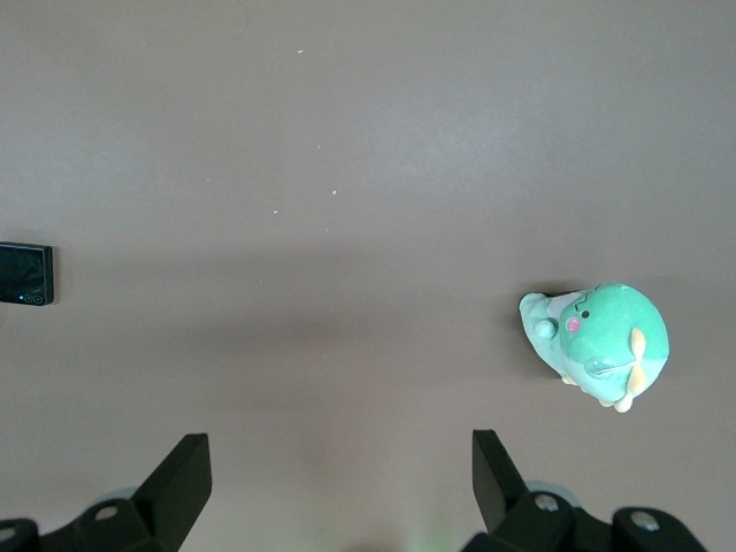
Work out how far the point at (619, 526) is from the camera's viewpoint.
0.097 m
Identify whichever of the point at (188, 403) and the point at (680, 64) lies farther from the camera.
the point at (188, 403)
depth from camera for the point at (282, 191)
0.583 m
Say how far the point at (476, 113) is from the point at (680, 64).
0.248 m
